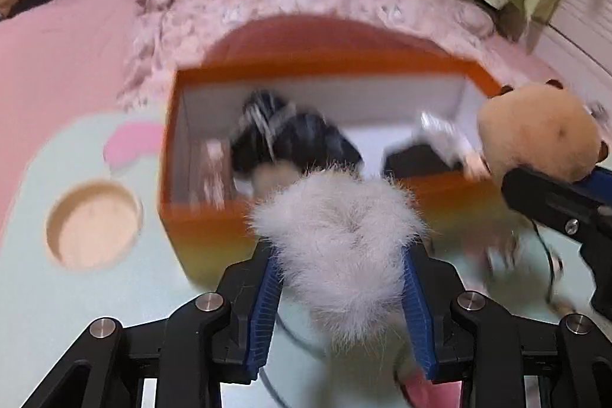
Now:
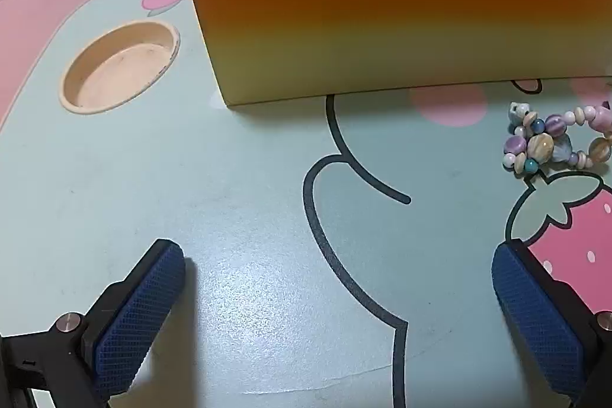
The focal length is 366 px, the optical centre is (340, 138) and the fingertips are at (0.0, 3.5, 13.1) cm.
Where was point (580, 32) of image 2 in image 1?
[464, 214]
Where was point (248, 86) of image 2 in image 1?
[205, 270]
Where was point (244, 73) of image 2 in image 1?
[203, 265]
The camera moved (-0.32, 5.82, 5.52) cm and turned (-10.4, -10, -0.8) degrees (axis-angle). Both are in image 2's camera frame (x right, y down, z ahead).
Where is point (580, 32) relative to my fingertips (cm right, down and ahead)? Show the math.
In image 1: (464, 214)
Lens distortion: too large to triangulate
Depth ≈ 14.1 cm
Right of the camera ≈ 11.4 cm
Down from the camera ≈ -5.0 cm
Offset = (right, down, depth) - fingertips = (11.4, -5.0, 14.1) - (0.0, 3.5, 13.1) = (11.4, -8.5, 1.0) cm
If I closed now, would that point be between the fingertips? no
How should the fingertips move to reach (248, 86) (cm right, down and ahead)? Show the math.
In image 1: (205, 270)
Lens distortion: too large to triangulate
Depth ≈ 14.5 cm
Right of the camera ≈ -3.8 cm
Down from the camera ≈ -2.1 cm
Offset = (right, down, depth) - fingertips = (-3.8, -2.1, 14.5) - (0.0, 3.5, 13.1) = (-3.8, -5.6, 1.4) cm
If I closed now, would that point be between the fingertips? no
